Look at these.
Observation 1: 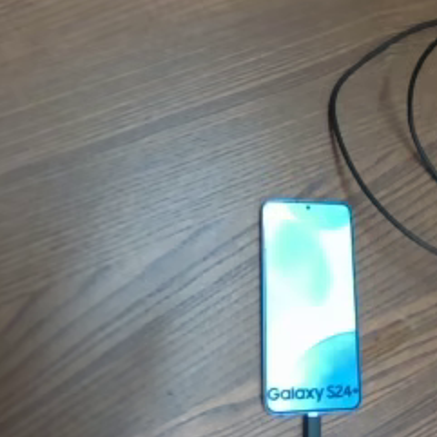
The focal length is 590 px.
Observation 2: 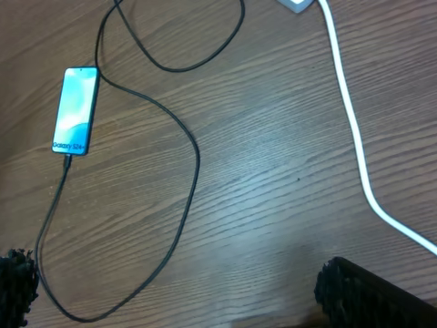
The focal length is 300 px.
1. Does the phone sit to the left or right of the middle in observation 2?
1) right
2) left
2
